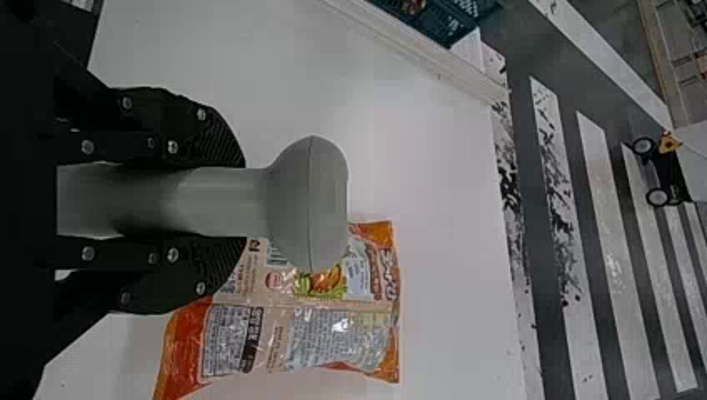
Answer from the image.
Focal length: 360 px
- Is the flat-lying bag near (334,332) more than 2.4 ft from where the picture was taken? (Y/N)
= N
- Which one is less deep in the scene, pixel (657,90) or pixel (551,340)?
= pixel (551,340)
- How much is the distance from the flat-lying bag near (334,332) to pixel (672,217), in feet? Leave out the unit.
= 17.1
